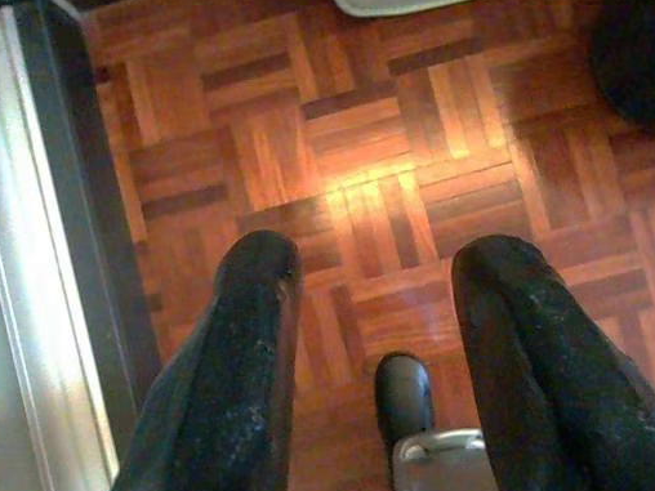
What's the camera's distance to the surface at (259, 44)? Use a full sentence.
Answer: The camera sees the surface at (259, 44) at a depth of 27.3in.
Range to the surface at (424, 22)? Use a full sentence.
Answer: The distance from the camera to the surface at (424, 22) is 26.5in.
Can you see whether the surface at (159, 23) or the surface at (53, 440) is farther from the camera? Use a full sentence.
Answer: Of the pair the surface at (159, 23) and the surface at (53, 440), the one farther out is the surface at (159, 23).
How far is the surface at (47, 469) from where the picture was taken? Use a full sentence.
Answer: Along the camera's viewing axis, the surface at (47, 469) is 22.0in out.
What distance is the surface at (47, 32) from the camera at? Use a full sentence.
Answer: The surface at (47, 32) lies at roughly 24.3in from the camera.
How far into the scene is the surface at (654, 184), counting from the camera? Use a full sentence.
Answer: Looking through the camera, the surface at (654, 184) is about 25.8in away.
